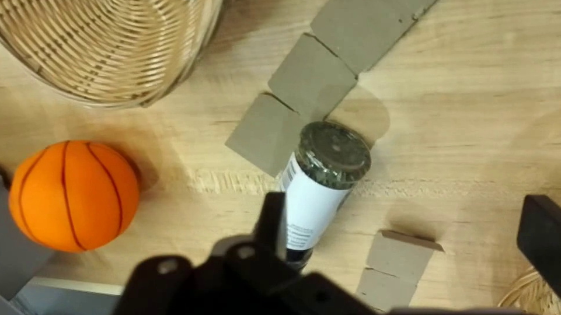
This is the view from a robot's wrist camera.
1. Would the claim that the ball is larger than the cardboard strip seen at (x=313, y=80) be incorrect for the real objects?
No
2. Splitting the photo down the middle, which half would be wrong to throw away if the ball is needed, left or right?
Left
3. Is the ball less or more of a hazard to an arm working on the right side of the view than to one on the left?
Less
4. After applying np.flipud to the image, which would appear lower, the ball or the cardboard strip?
The cardboard strip
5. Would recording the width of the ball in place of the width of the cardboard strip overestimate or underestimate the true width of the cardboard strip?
Overestimate
